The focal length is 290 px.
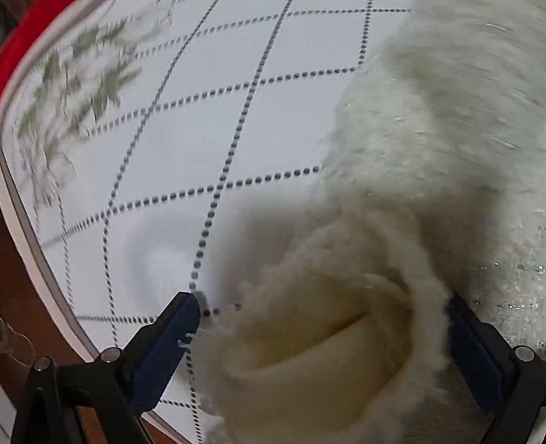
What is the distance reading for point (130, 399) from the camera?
58 mm

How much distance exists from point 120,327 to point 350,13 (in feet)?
0.702

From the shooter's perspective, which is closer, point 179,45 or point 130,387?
point 130,387

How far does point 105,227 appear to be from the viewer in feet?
0.436

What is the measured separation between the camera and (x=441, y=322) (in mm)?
85

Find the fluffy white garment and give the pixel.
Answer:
(490, 137)

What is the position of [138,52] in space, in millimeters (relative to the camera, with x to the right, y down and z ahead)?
(-91, -104, 146)

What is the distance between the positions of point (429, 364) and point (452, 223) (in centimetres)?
5.5

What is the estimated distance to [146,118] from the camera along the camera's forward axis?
137mm

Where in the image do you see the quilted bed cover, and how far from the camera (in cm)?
(229,90), 13.6 cm

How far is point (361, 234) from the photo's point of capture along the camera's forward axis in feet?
0.320

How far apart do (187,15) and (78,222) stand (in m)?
0.143

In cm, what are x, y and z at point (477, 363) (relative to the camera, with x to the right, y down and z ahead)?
(5.9, 4.5, 6.3)

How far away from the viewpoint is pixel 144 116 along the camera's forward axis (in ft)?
0.449

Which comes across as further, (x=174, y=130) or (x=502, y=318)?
(x=174, y=130)

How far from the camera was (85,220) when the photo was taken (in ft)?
0.444

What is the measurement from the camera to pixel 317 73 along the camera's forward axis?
0.129m

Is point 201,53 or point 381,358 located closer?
point 381,358

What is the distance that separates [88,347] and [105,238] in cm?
6.7
